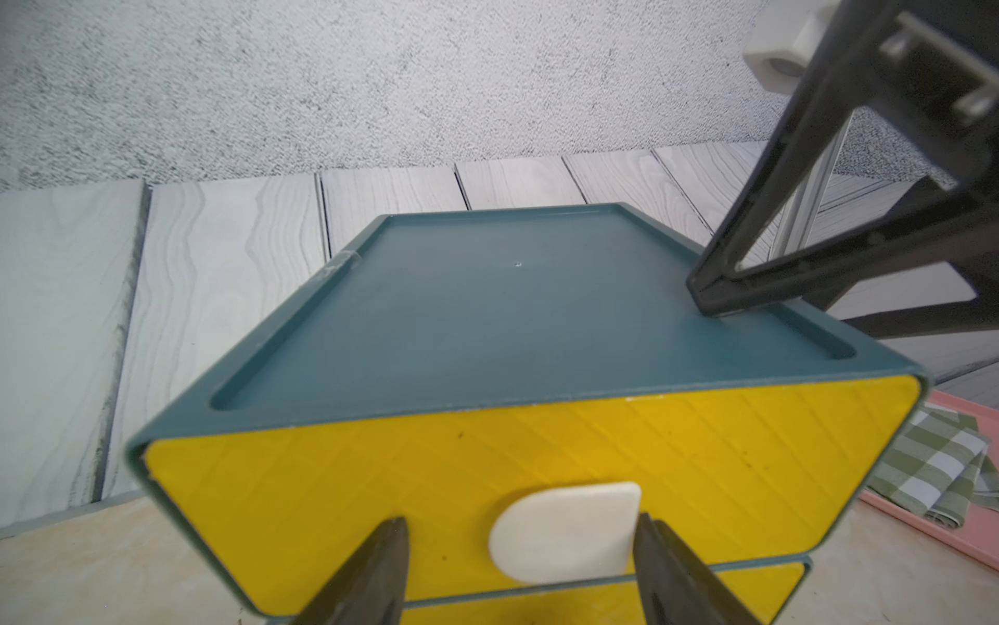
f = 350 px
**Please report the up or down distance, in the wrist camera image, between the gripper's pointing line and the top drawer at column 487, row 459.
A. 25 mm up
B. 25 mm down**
A

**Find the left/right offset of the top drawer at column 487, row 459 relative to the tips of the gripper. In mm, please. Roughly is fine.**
6 mm to the left

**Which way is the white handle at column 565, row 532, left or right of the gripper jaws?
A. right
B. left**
A

